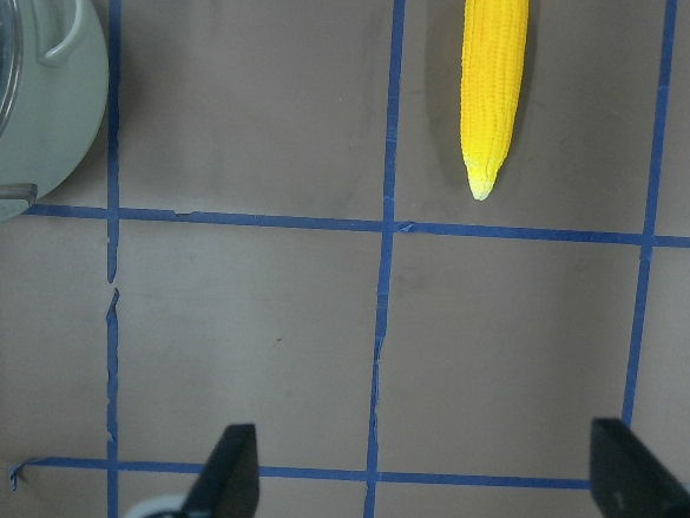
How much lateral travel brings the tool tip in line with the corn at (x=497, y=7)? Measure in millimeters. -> right by 77 millimeters
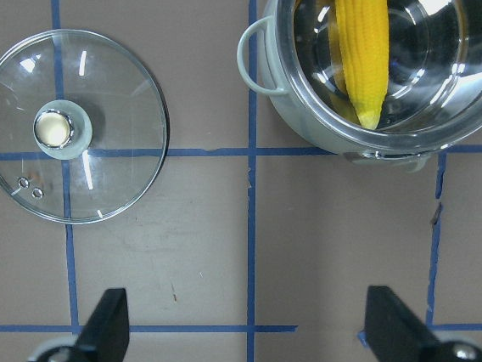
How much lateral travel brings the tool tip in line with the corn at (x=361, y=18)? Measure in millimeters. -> right by 124 millimeters
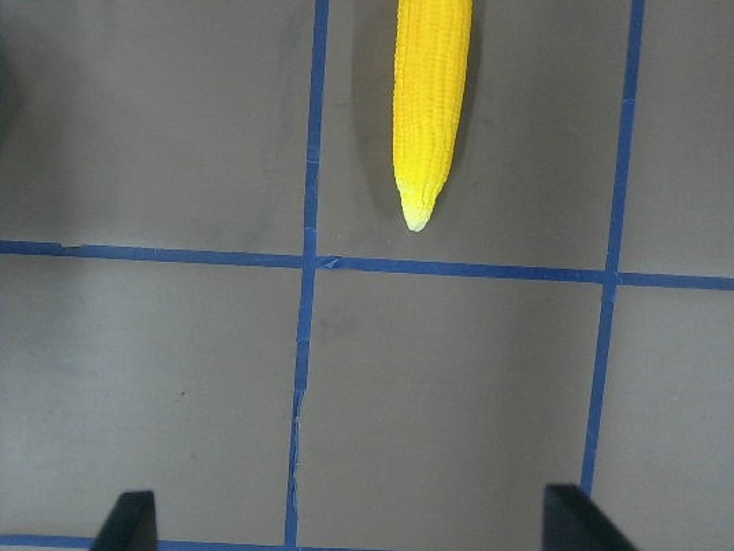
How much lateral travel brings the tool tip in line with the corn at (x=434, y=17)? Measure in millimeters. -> right by 77 millimeters
